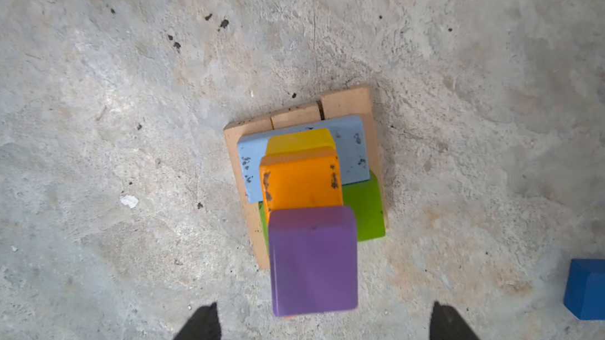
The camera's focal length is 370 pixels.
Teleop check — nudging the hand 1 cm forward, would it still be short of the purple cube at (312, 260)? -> Yes
